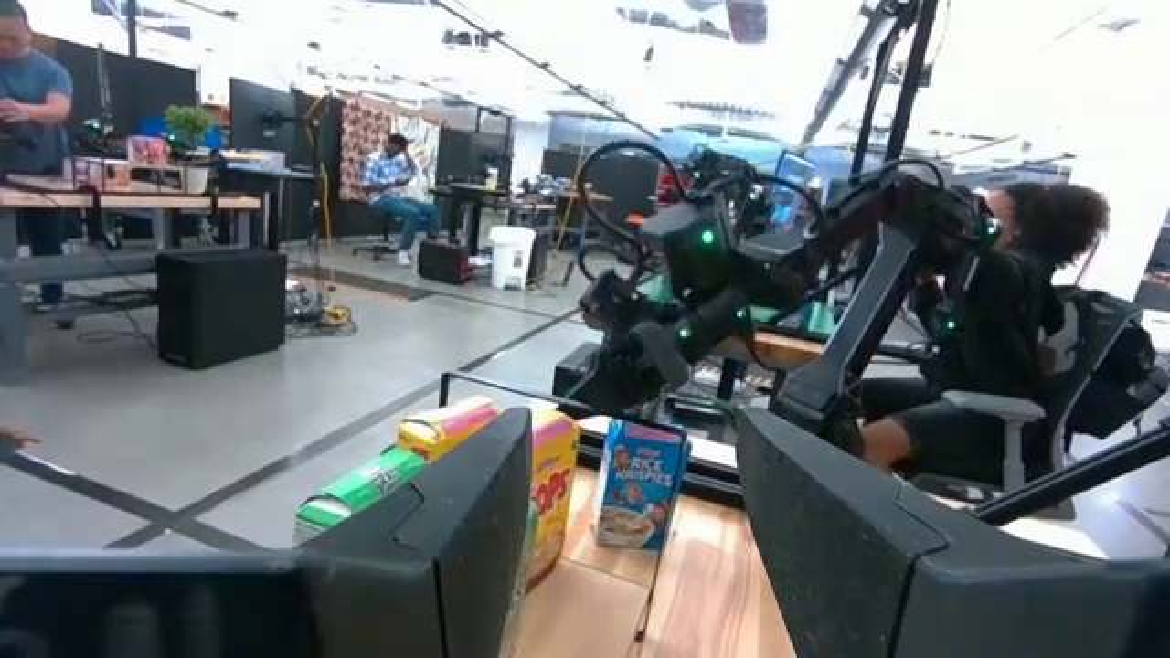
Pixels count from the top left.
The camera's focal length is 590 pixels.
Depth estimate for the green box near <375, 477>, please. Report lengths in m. 0.325 meters
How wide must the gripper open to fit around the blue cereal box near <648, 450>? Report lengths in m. 0.076 meters
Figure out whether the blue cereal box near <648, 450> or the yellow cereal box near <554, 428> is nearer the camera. The yellow cereal box
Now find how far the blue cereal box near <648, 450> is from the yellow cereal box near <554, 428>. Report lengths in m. 0.163 meters
